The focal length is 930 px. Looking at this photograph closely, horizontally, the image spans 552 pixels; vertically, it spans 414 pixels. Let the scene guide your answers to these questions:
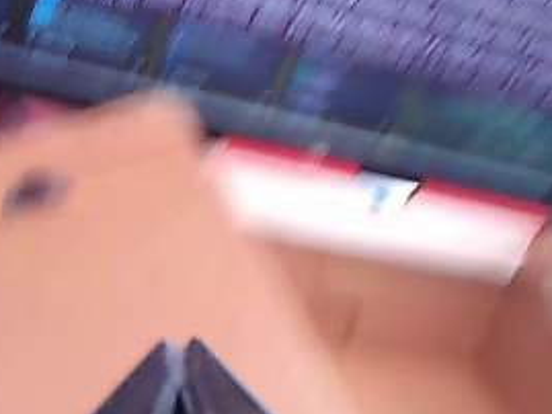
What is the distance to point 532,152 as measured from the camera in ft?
2.060

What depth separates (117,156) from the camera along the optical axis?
500 millimetres

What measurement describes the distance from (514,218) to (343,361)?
0.156 m

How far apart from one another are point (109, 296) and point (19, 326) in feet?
0.132

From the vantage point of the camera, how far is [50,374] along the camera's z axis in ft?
1.156

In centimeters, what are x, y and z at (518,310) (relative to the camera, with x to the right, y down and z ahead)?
(14.6, 6.3, 59.7)

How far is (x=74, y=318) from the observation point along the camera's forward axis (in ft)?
1.255

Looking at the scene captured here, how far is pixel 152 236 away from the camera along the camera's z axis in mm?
430

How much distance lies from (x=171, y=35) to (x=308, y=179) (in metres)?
0.114

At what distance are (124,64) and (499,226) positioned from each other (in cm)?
24.3

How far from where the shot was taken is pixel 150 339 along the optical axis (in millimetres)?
358

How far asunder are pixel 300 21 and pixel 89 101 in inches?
5.24

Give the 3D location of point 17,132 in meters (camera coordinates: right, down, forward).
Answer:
(-0.161, -0.047, 0.565)

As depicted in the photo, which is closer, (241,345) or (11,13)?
(241,345)

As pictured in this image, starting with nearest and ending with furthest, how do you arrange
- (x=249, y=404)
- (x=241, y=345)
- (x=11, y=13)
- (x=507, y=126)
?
(x=249, y=404), (x=241, y=345), (x=11, y=13), (x=507, y=126)

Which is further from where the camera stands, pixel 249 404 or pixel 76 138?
pixel 76 138

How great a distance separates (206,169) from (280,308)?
13.8cm

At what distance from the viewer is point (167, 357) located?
4.85 inches

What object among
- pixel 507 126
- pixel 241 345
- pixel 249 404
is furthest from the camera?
pixel 507 126

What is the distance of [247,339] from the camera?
34.8 centimetres

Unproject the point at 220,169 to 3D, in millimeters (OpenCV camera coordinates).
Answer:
(-31, -21, 524)

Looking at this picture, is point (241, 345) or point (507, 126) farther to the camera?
point (507, 126)

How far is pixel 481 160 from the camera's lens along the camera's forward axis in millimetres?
618
